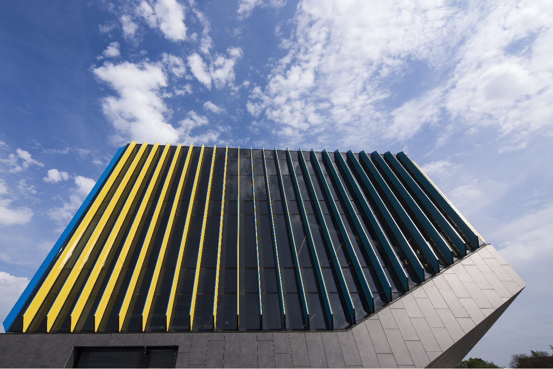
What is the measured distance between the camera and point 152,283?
12883mm

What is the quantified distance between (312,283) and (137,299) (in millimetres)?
8975

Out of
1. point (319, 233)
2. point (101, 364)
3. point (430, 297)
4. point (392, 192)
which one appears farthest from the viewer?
point (392, 192)

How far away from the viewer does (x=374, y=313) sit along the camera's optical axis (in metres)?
12.5

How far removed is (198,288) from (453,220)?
18.1m

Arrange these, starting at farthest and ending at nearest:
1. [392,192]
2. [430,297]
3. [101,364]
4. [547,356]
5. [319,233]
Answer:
[547,356]
[392,192]
[319,233]
[430,297]
[101,364]

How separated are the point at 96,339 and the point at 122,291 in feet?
7.28

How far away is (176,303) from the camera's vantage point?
12.4 metres

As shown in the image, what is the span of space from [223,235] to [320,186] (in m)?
9.25

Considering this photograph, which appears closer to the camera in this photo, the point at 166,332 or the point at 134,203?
the point at 166,332

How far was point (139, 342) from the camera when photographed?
11.0 metres

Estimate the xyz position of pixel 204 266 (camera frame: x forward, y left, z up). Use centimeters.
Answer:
(1423, 407, -466)

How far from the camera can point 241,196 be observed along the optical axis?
1919 centimetres

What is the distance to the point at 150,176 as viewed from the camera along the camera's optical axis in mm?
19938

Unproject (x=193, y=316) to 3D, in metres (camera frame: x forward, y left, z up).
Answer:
(11.95, 3.93, -6.28)

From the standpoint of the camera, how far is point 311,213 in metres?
18.3

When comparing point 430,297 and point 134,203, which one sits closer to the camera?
point 430,297

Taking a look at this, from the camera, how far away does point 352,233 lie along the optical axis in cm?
1711

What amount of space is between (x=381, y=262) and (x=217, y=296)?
9746mm

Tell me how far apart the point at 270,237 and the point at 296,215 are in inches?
110

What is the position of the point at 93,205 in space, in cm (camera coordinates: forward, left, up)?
(1644, 1199, -140)

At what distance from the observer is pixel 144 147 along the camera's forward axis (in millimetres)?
22531

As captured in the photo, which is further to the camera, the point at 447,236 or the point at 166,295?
the point at 447,236
